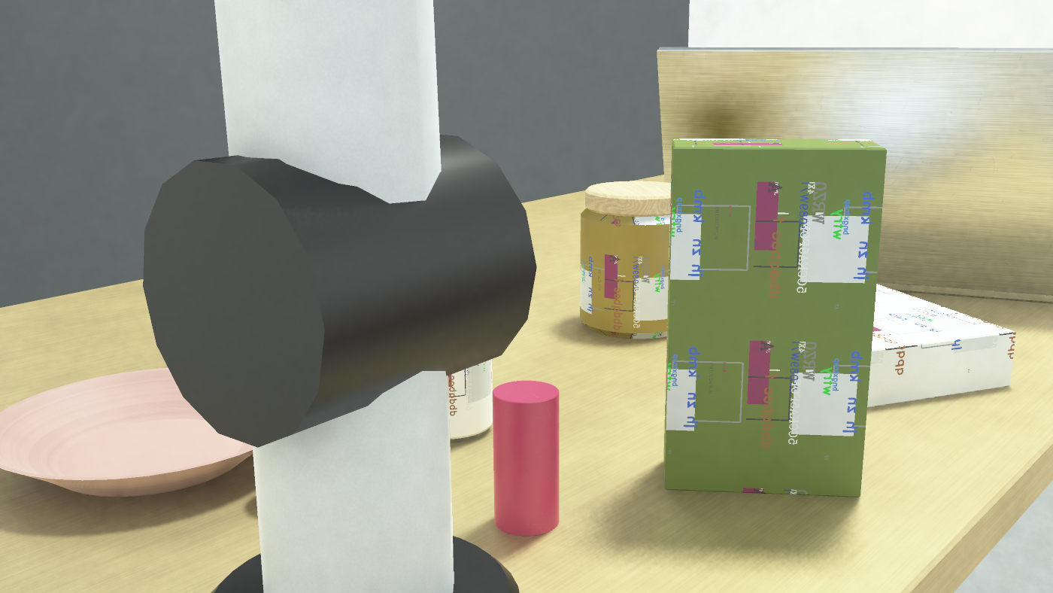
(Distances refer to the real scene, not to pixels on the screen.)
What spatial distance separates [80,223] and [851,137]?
95.82 inches

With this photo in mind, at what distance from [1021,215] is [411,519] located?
685mm

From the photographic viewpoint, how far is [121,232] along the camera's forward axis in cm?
286.6

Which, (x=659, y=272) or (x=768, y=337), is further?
(x=659, y=272)

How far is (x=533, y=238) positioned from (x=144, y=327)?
46.2 cm

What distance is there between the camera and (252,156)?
1.032 ft

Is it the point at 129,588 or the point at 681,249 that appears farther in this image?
the point at 681,249

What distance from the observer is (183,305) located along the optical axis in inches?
12.92

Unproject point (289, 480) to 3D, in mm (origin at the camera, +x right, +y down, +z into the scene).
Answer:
(-74, 58, 336)

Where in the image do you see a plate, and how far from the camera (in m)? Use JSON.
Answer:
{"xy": [116, 437], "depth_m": 0.605}

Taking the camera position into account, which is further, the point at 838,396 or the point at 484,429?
the point at 484,429

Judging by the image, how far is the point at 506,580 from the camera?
386 millimetres

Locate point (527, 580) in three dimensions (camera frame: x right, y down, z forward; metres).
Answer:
(0.000, 0.121, 0.455)

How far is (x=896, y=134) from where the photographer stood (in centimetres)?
85.8

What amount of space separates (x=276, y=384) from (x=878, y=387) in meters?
0.450

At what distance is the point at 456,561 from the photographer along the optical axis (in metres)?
0.400

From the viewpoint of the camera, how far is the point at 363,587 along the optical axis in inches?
13.48

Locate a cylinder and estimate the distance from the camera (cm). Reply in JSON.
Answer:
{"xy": [526, 457], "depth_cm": 48.4}

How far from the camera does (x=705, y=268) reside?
511 mm
